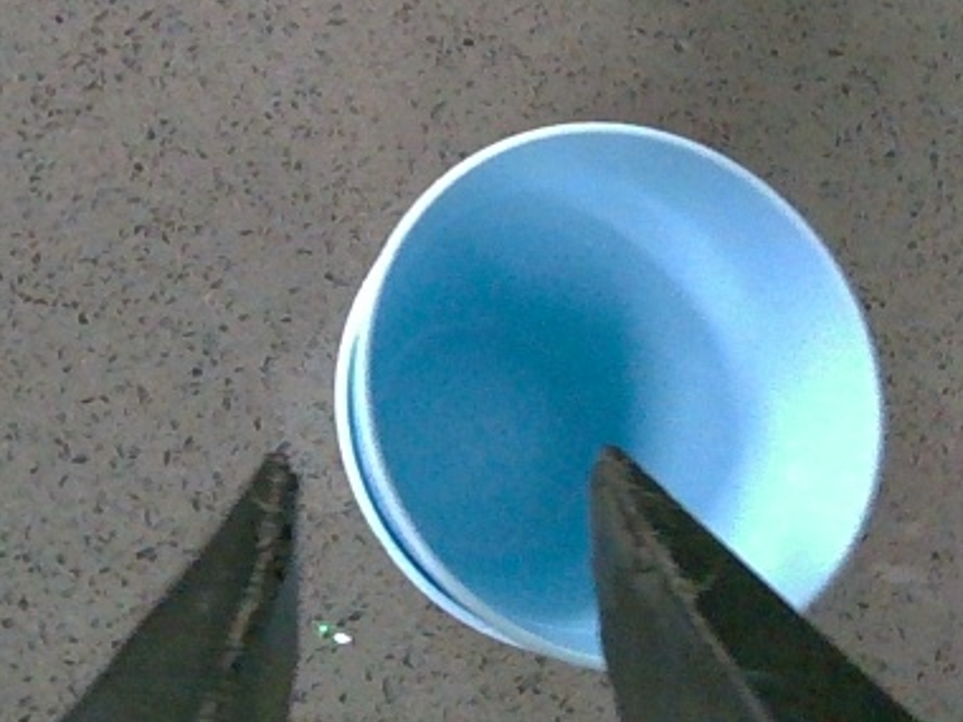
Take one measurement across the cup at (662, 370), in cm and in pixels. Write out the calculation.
Physical span ~ 8.1 cm
Edges: (346, 461), (860, 314)
Span in pixels = sqrt((860 - 346)**2 + (461 - 314)**2) = 535 px
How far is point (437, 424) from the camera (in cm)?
23.2
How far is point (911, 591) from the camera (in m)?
0.24
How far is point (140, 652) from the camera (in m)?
0.07
